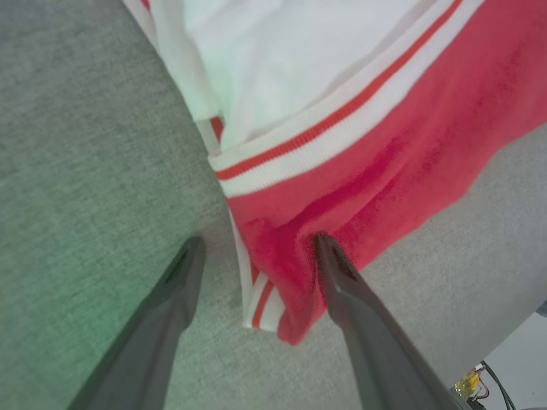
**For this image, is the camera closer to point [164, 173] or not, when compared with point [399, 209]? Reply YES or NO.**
YES

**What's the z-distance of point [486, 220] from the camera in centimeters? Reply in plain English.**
17.4 cm, roughly.

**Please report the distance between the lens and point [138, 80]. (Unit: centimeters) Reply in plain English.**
It's roughly 10.3 cm from the lens.

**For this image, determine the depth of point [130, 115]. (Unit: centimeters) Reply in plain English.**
That's 10.3 cm.

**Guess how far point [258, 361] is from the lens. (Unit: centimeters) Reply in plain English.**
Approximately 13.5 cm.

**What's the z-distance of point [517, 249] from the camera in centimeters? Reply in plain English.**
About 19.5 cm.

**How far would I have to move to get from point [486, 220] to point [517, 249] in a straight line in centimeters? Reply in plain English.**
Around 4.9 cm.

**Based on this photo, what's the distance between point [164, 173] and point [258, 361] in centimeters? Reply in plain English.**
approx 9.9 cm

